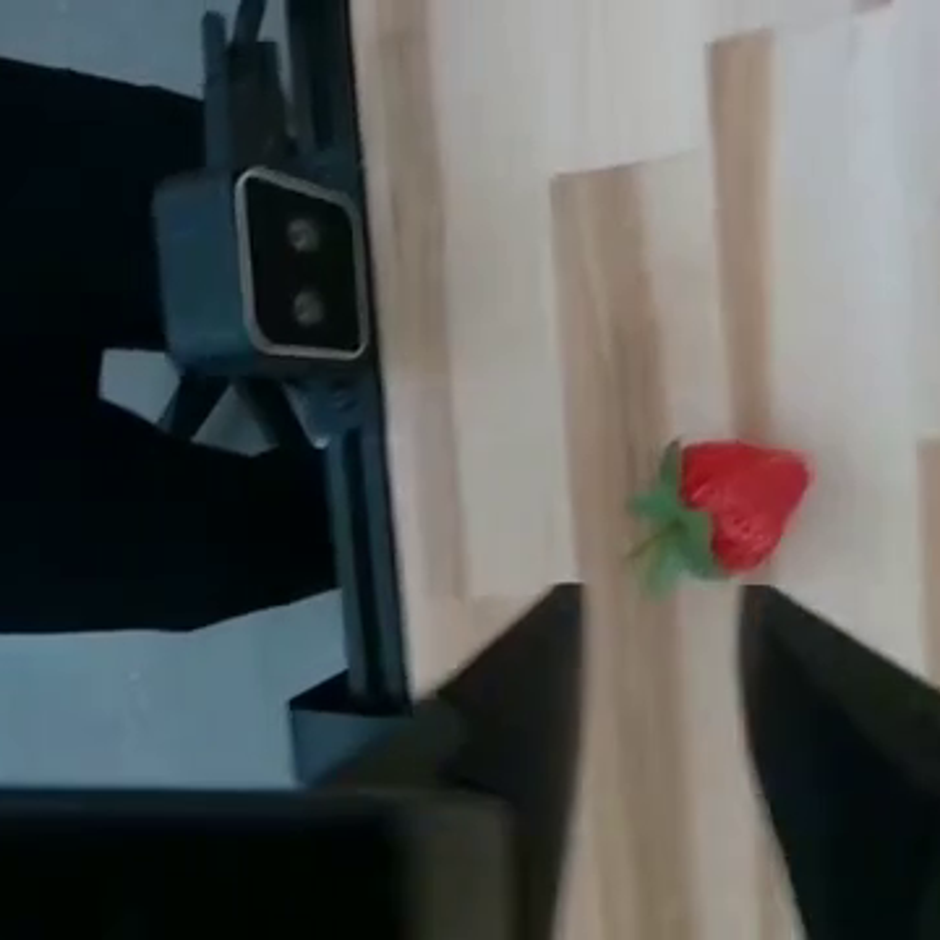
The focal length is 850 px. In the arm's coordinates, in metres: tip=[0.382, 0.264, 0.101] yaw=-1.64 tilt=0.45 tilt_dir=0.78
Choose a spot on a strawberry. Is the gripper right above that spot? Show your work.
Strawberry: at (737, 505)
Spot straight below the gripper: (758, 536)
Error right in the image: about -0.004 m
Error up in the image: about 0.007 m
Image right, in the arm's axes = (cos(yaw), sin(yaw)) = (cos(-1.64), sin(-1.64)) = (-0.069, -0.998)
Image up, in the arm's axes = (-sin(yaw), cos(yaw)) = (0.998, -0.069)
Move = error right * image right + error up * image up = -0.004 * (-0.069, -0.998) + 0.007 * (0.998, -0.069) = (0.007, 0.004) m
New position = tip + move = (0.382, 0.264) + (0.007, 0.004) = (0.389, 0.268) m
Length of the move = sqrt(0.007^2 + 0.004^2) = 0.008 m
Lined up (within 0.02 m)? 0.008 < 0.02, so yes
